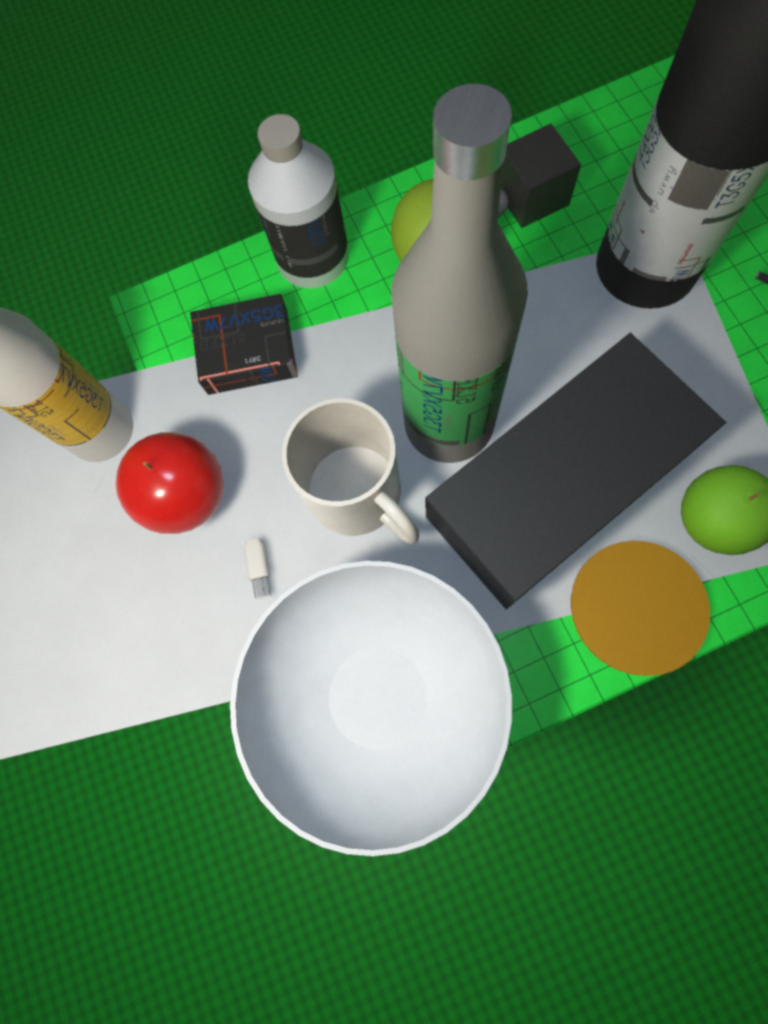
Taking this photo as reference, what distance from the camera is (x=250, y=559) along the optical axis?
50.7 centimetres

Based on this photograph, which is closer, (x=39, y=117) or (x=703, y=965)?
(x=703, y=965)

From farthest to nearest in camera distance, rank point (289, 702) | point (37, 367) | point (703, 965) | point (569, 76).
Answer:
point (569, 76) → point (703, 965) → point (289, 702) → point (37, 367)

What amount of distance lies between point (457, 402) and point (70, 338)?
4.047 feet

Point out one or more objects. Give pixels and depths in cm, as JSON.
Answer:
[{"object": "mug", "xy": [347, 468], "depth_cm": 52.9}, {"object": "bowl", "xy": [371, 708], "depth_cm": 47.9}]

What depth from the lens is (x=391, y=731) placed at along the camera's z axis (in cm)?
47.4

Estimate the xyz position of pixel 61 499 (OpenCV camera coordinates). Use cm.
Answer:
(-27.4, -1.1, 54.4)

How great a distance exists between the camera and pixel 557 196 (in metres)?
0.561

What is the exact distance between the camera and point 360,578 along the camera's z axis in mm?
459

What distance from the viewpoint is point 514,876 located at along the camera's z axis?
3.451 ft

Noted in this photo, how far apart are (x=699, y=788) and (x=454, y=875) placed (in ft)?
1.417

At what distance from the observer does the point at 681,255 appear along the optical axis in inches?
18.96

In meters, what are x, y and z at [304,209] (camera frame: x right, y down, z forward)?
(-0.060, -0.230, 0.487)

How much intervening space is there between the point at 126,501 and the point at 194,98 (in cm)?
144.4

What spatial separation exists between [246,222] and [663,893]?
151.1 centimetres

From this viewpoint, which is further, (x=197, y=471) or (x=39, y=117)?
(x=39, y=117)

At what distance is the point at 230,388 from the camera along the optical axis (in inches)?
21.81

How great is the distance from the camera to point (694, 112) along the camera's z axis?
380 mm
